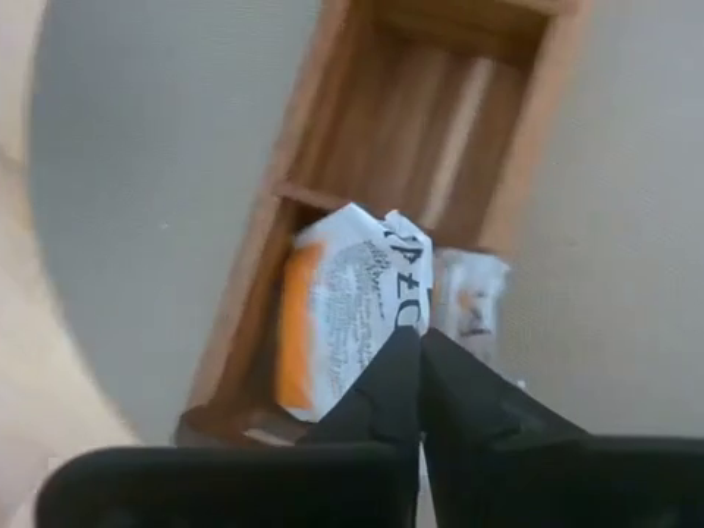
camera depth of the surface at [8, 431]: 22.2 centimeters
closer one (the surface at [687, 358], the surface at [188, 182]): the surface at [687, 358]
more remote of the surface at [134, 24] and the surface at [477, 69]: the surface at [134, 24]
depth of the surface at [443, 263]: 12.7 centimeters
camera depth of the surface at [143, 94]: 21.6 centimeters
